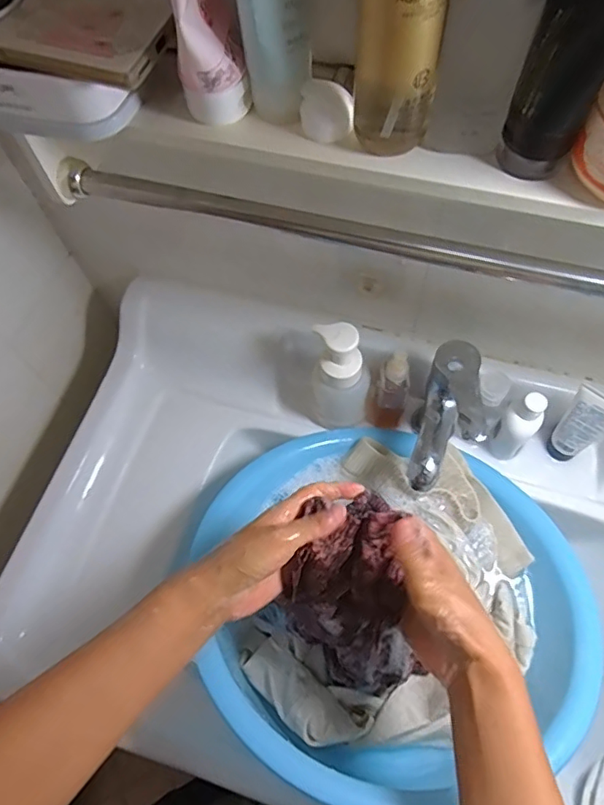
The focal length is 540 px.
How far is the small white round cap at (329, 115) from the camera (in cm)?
32.2
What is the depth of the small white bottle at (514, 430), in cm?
59.2
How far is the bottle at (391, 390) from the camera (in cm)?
59.5
